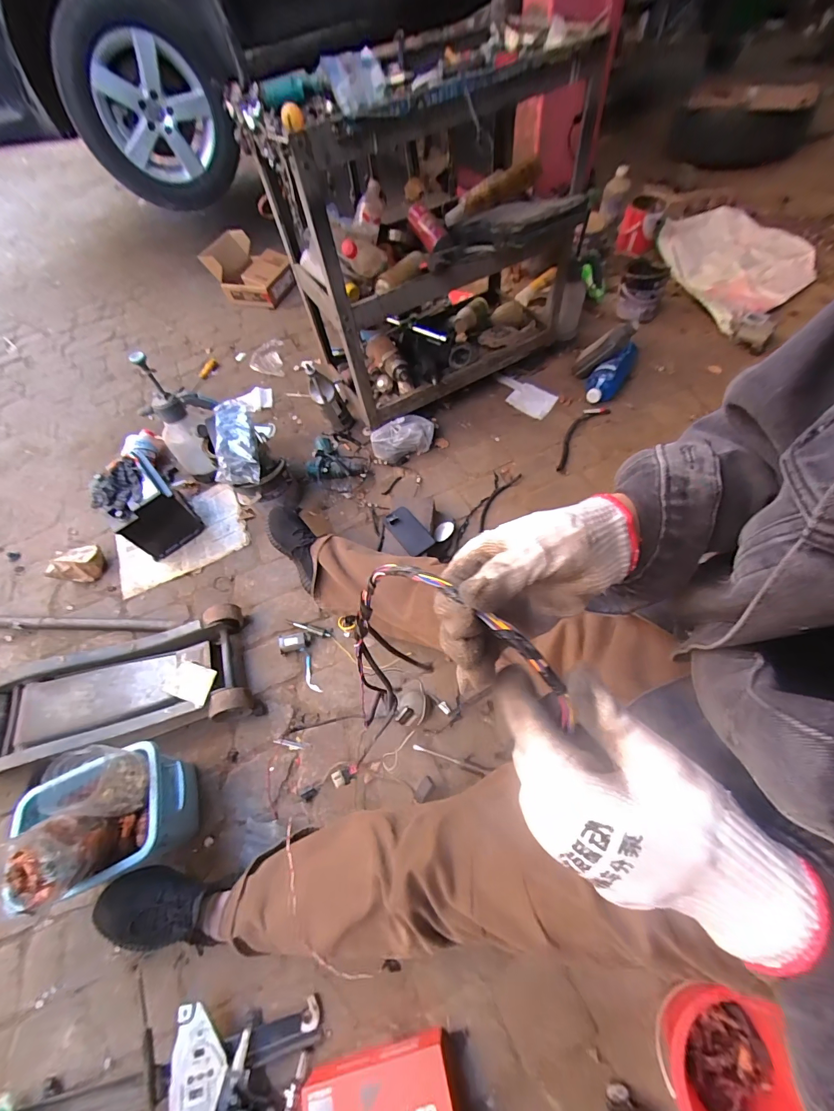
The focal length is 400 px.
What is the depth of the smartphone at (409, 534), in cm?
102.5
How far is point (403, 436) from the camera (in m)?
1.156
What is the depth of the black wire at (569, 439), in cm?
118.4
